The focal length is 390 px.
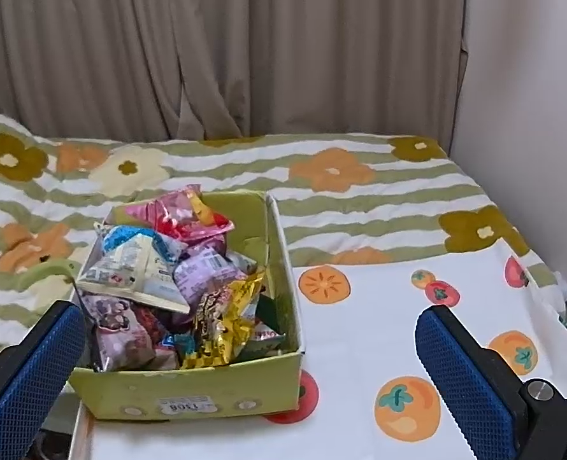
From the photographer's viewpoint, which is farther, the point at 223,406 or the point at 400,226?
the point at 400,226

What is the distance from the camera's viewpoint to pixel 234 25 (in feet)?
3.836

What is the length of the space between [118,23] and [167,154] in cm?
49.8

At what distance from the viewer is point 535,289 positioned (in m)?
0.518

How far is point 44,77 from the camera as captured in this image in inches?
44.64

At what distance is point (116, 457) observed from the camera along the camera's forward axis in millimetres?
332

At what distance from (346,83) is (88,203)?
989 mm

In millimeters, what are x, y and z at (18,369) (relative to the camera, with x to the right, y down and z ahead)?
(-61, 34, 72)

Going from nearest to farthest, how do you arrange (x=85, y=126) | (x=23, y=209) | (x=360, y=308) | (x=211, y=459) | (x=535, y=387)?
(x=535, y=387), (x=211, y=459), (x=360, y=308), (x=23, y=209), (x=85, y=126)

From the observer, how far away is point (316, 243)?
896 mm

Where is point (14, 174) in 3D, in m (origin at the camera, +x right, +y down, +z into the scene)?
(-0.785, -0.150, 0.944)

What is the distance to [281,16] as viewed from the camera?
3.878 ft

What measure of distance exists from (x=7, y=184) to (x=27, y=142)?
243 mm

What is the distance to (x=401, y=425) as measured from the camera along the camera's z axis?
1.239 ft

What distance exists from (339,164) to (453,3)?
797 millimetres

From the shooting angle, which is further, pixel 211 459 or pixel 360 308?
pixel 360 308

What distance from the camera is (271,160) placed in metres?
1.207

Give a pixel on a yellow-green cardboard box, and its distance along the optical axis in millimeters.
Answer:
(188,393), 340 millimeters
